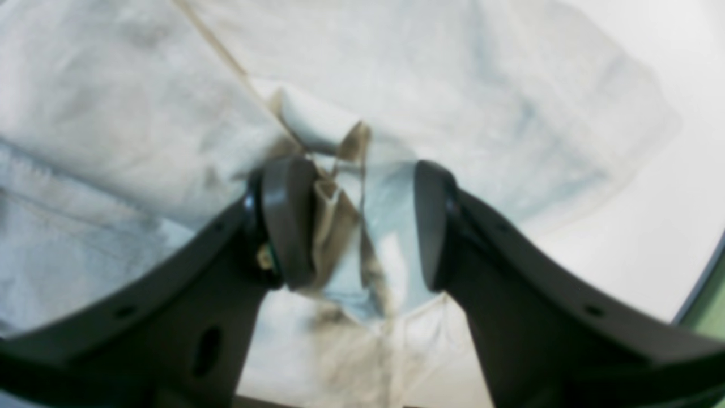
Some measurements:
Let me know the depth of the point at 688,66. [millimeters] Approximately 119 mm.
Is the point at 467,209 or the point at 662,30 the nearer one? The point at 467,209.
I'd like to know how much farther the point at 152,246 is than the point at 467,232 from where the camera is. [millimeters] Approximately 39 mm.
